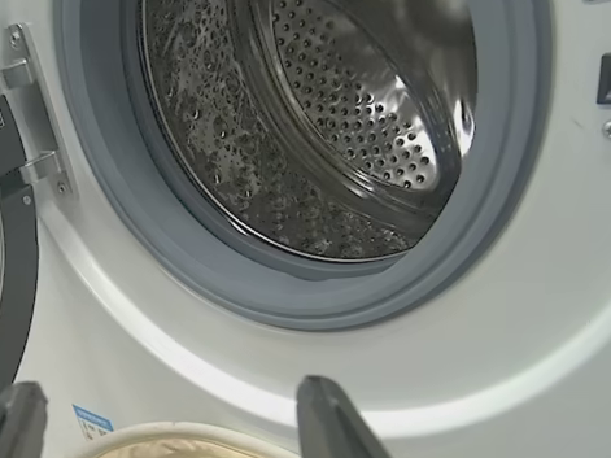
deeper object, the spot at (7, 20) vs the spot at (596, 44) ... spot at (7, 20)
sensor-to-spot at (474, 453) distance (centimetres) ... 40.6
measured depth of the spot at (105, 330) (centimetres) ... 57.2
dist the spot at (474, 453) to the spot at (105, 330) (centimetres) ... 33.6
